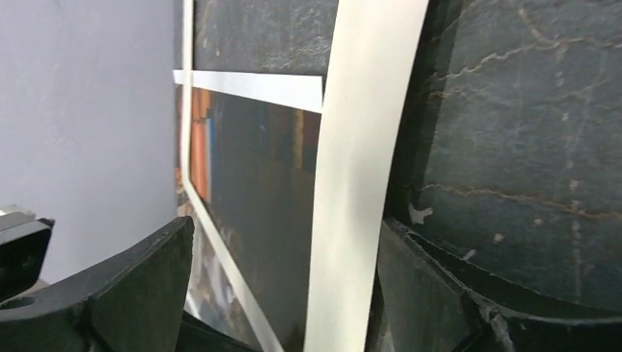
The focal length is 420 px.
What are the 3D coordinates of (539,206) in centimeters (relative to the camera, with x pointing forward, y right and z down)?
(10.2, 5.5, 0.7)

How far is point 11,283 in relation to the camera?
214 millimetres

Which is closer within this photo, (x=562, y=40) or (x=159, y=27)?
(x=562, y=40)

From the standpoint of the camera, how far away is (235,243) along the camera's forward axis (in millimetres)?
327

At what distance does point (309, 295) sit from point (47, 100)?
1.779 ft

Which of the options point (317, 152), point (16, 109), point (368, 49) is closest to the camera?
point (368, 49)

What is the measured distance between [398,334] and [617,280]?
5.5 centimetres

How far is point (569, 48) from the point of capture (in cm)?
9.4

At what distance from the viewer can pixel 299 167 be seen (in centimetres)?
21.5

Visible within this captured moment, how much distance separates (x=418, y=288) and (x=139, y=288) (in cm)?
6.5

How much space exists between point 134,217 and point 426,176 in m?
0.646

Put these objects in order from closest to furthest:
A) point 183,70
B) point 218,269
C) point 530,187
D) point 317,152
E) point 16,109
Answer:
point 530,187, point 317,152, point 218,269, point 183,70, point 16,109

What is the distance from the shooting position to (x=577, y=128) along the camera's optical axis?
0.306ft

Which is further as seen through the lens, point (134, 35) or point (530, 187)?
point (134, 35)

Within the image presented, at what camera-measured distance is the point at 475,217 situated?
11.9 centimetres

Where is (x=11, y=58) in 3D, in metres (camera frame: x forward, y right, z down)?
(0.530, -0.401, -0.158)

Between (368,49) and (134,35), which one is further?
(134,35)

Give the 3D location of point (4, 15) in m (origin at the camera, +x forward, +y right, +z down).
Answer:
(0.511, -0.397, -0.208)

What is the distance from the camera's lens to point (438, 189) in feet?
0.429

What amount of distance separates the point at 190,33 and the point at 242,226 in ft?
0.776

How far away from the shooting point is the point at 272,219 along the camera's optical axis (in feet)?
0.829

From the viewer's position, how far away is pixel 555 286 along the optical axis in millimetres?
99

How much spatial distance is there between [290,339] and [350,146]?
0.427 ft
